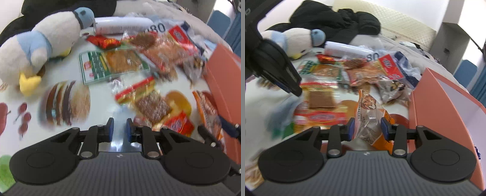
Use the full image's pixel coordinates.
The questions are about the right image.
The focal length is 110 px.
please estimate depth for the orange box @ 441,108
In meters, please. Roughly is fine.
0.14 meters.
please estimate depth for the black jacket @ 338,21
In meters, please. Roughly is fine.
0.49 meters.
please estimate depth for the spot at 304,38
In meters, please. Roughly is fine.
0.28 meters.
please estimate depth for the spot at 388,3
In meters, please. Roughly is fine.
1.36 meters.
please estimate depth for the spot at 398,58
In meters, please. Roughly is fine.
0.36 meters.
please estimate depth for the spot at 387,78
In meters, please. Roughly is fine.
0.31 meters.
